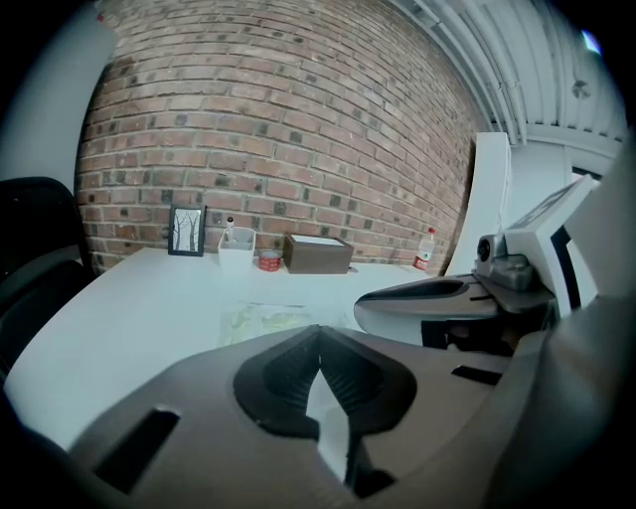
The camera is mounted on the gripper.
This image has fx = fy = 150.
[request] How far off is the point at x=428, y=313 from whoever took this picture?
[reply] 7.1 cm
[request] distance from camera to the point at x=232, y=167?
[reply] 37.0 cm
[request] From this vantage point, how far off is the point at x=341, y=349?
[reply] 7.6 cm
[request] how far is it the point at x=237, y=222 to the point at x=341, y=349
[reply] 47.0 cm
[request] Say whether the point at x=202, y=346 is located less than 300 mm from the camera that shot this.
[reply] yep
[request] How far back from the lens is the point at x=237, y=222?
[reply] 43.2 cm
